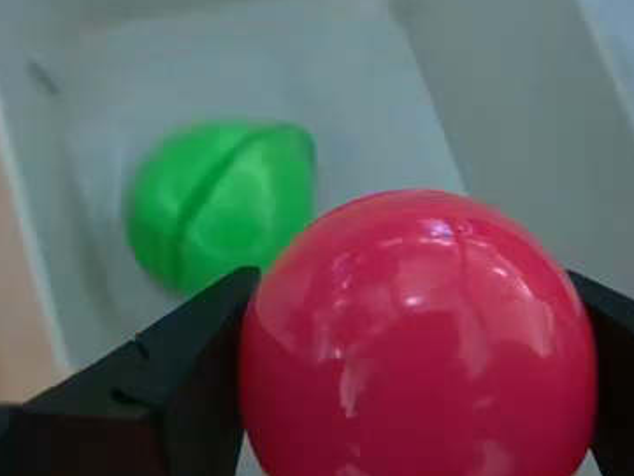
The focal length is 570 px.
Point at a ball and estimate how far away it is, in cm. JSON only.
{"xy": [420, 383], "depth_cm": 6.8}
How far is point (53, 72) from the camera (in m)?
0.173
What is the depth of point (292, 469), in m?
0.073
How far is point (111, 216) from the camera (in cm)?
16.8
